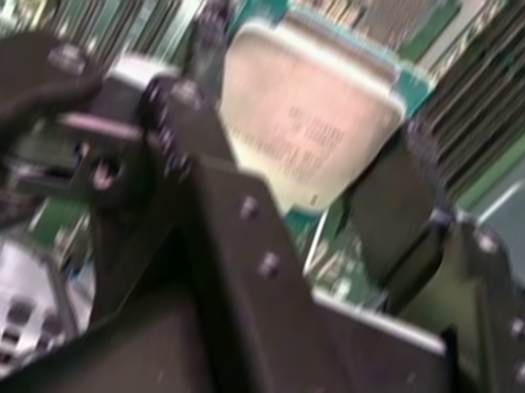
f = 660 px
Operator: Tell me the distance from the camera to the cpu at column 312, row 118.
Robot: 5.7 inches.
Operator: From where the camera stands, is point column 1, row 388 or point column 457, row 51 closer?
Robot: Point column 1, row 388.
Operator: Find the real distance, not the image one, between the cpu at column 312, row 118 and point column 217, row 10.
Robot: 1.3 inches.
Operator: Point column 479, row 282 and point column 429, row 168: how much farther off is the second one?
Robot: 1.4 inches.
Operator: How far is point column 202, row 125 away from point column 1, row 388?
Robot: 2.2 inches.
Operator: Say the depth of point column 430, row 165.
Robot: 5.6 inches.
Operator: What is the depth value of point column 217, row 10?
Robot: 5.7 inches.
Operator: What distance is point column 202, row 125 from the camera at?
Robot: 4.2 inches.
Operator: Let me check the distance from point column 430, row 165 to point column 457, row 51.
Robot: 3.4 inches.
